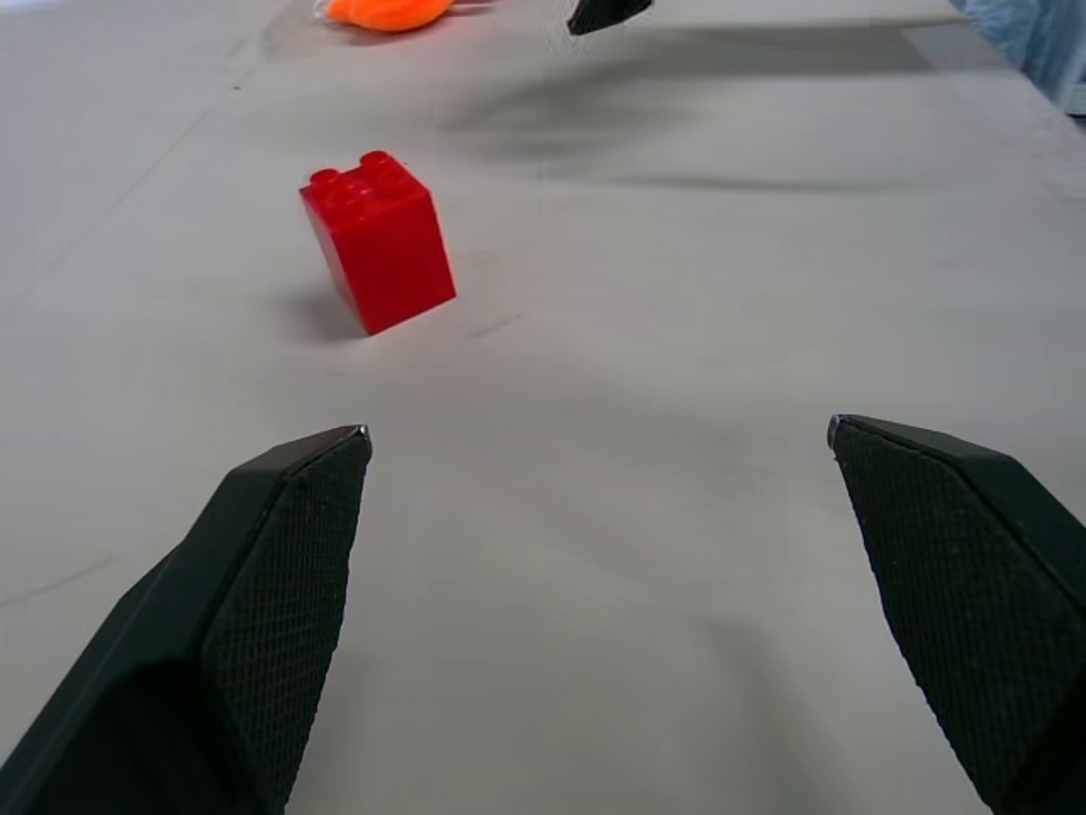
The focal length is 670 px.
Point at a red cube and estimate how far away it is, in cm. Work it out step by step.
Pixel: (370, 211)
Edges: (355, 169), (413, 314)
Size in pixels = sqrt((413 - 355)**2 + (314 - 169)**2) = 156 px
True size ~ 4.6 cm
Depth = focal length * true size / size in pixels = 670 * 4.6 / 156 = 19.8 cm
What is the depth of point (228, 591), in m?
0.06
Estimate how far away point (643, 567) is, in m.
0.14
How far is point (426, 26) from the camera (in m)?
0.41
